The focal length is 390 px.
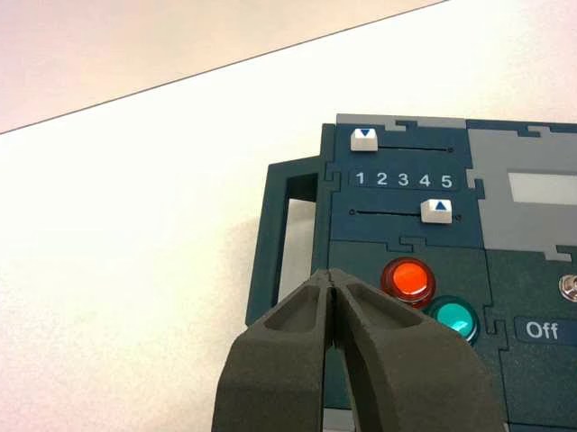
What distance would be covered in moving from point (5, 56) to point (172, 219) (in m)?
0.193

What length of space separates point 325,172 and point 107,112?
0.235 m

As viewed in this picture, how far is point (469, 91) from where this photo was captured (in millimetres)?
360

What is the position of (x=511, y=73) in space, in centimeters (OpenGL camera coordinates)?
(21.6, 13.8, -36.8)

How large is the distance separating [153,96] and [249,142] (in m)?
0.116

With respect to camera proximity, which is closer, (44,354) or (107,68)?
(44,354)

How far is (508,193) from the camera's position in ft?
0.861

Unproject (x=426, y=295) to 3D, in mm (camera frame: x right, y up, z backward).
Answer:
(82, -47, -227)

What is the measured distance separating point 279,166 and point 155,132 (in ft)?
0.481

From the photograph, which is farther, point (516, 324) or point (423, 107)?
point (423, 107)

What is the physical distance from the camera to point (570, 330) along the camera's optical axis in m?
0.217

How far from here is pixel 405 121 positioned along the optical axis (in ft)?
0.974

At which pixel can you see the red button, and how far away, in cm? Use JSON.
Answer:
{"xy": [407, 280], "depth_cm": 23.0}

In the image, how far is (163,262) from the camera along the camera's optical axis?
30.1cm

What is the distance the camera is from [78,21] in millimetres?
326

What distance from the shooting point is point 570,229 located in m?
0.247

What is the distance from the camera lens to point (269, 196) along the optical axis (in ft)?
0.899
